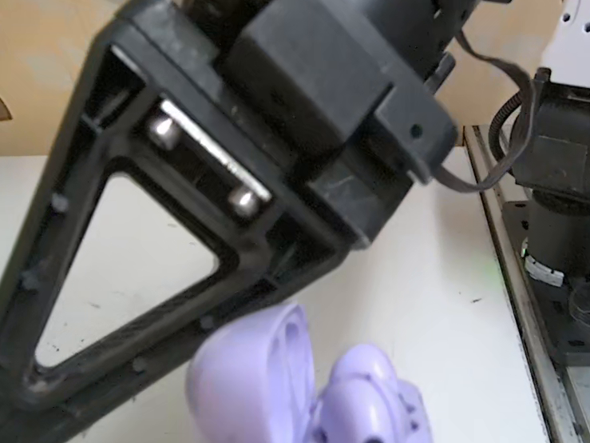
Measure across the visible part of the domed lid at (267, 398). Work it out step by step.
Physical span ~ 1.9 cm
Endpoints: (188, 405), (315, 395)
Span in pixels = sqrt((315 - 188)**2 + (405 - 395)**2) = 127 px
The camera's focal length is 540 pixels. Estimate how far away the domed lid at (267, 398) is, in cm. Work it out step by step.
Depth = focal length * physical span / span in pixels = 540 * 1.9 / 127 = 8.1 cm
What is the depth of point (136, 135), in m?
0.11
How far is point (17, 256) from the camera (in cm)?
10.3
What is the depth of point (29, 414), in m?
0.11
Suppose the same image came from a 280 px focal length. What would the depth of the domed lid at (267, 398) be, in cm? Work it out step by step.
Depth = focal length * physical span / span in pixels = 280 * 1.9 / 127 = 4.2 cm
